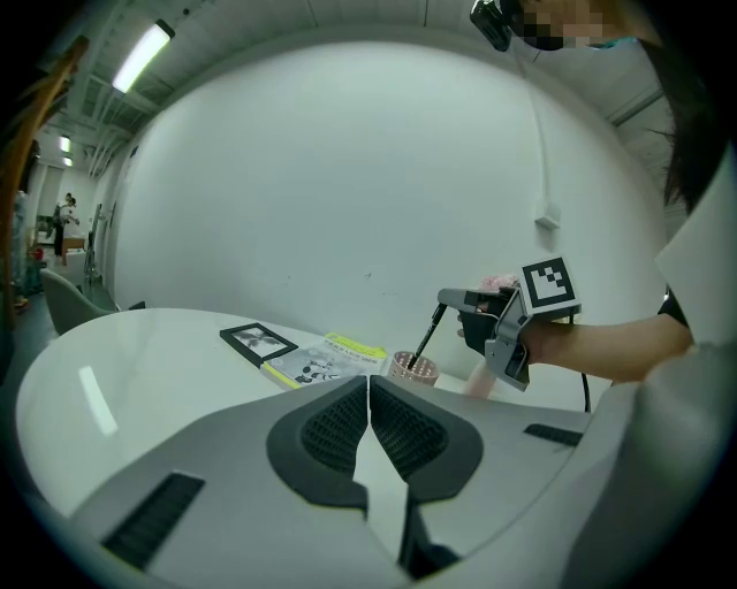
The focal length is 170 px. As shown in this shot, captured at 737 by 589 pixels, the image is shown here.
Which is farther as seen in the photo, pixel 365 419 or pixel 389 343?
pixel 389 343

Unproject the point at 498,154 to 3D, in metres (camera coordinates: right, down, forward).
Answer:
(0.441, -0.476, 0.414)

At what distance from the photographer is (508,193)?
427 millimetres

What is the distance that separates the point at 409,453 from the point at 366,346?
0.44 metres

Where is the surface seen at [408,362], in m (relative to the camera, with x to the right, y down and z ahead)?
(0.078, 0.137, 0.324)

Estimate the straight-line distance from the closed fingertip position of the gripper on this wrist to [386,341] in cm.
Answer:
41.1

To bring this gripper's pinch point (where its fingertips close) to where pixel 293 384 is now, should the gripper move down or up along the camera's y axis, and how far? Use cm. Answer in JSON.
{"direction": "down", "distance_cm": 10.4}

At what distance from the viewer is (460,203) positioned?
0.45 metres

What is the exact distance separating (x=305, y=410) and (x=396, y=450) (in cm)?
5.7

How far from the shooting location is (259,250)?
0.53 metres

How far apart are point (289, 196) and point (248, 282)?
1.080ft

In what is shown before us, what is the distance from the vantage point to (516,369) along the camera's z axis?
0.17 meters

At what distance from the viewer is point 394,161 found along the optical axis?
1.496 feet

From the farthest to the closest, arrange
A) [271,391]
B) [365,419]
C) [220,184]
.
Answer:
[220,184] > [271,391] > [365,419]

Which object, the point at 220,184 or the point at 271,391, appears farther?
the point at 220,184

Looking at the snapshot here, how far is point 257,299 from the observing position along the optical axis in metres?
0.54

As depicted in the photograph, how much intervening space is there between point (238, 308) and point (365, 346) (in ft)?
1.59

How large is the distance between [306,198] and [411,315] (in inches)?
19.19

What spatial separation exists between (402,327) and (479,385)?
0.837ft

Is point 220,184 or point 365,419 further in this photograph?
point 220,184

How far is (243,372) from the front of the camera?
26.9cm

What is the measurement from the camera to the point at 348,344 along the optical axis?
479mm

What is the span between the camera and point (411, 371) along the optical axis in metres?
0.31

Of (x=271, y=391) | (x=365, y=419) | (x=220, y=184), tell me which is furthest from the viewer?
(x=220, y=184)

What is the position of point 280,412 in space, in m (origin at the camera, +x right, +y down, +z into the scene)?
(-0.038, 0.051, 0.062)

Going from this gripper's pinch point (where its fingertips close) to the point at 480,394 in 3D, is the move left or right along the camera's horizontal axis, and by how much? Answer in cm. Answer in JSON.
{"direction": "right", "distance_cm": 25.1}

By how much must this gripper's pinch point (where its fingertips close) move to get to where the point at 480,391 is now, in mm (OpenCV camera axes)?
(250, 173, 219)
